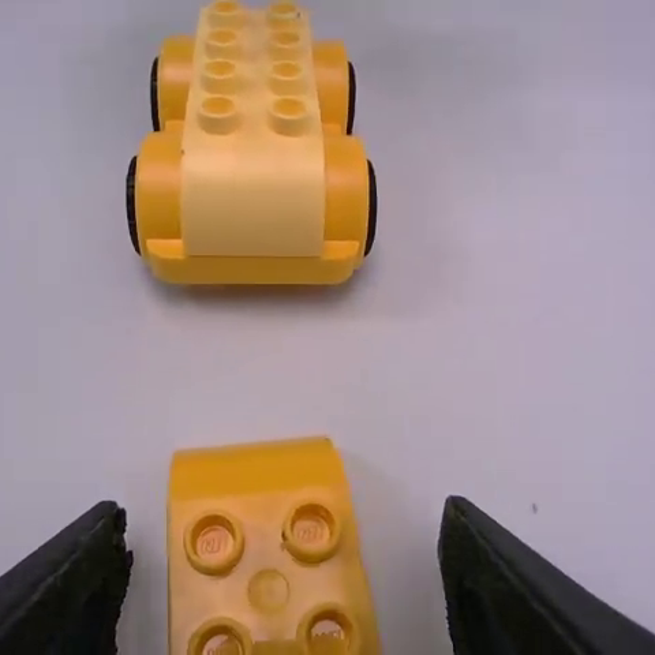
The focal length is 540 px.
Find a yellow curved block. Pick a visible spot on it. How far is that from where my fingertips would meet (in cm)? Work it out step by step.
Where the fingertips would meet: pixel (283, 530), depth ≈ 9.5 cm
Yellow curved block: pixel (268, 579), depth ≈ 8.5 cm
Forward = object depth - fingertip depth = 8.5 - 9.5 = -1.0 cm
Right of the fingertips ≈ -0.3 cm
Down from the fingertips ≈ 0.4 cm
Distance = sqrt(forward^2 + right^2 + down^2) = sqrt((-1.0)^2 + (-0.3)^2 + 0.4^2) = 1.1 cm
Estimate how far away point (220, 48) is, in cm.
13.7
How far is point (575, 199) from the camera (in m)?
0.171
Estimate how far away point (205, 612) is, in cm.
8.2
